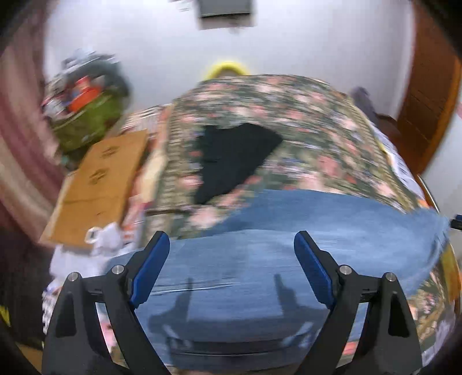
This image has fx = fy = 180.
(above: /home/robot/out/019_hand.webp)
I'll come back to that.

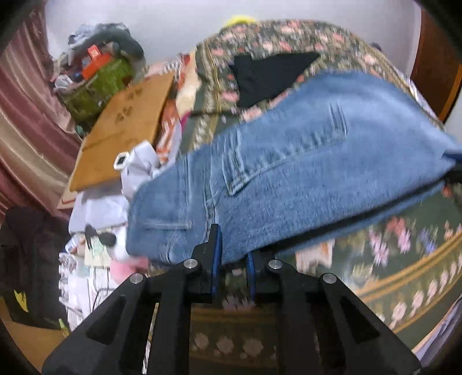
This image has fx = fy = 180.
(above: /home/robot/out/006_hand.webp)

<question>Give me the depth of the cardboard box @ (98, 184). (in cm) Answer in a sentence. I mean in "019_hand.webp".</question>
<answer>I'd say 47.5 centimeters.</answer>
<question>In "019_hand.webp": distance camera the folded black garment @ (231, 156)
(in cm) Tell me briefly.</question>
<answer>Around 48.0 centimeters.</answer>
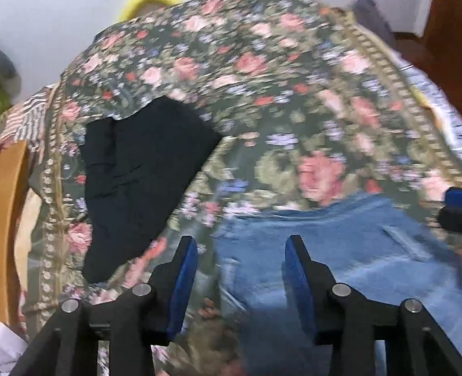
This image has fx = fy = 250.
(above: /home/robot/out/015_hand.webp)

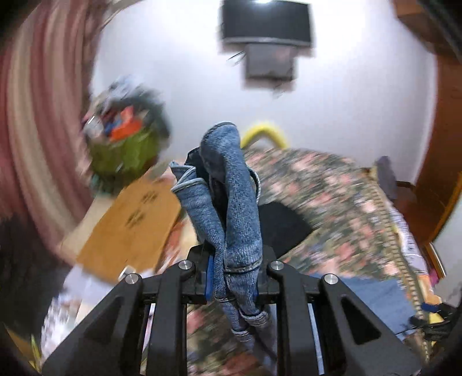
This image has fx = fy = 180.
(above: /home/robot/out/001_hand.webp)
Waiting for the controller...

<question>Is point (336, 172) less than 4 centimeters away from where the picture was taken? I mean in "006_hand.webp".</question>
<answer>no</answer>
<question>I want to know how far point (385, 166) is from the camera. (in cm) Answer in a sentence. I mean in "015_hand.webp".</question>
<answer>It's about 29.3 centimeters away.</answer>
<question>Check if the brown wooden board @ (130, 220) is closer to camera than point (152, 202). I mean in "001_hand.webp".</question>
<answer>yes</answer>
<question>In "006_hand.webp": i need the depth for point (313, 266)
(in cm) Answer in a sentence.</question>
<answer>It's about 8.7 centimeters away.</answer>
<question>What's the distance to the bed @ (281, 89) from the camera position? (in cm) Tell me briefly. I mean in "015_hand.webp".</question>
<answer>Estimated at 30.0 centimeters.</answer>
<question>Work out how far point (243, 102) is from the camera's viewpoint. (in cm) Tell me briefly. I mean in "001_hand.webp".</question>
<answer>Depth: 136.8 centimeters.</answer>
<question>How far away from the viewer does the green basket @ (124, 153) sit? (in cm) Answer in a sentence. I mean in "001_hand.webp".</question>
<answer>That's 121.7 centimeters.</answer>
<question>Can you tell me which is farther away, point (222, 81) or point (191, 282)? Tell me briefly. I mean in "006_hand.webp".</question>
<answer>Point (222, 81).</answer>
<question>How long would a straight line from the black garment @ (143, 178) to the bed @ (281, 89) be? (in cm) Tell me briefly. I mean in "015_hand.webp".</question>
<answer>About 22.6 centimeters, straight-line.</answer>
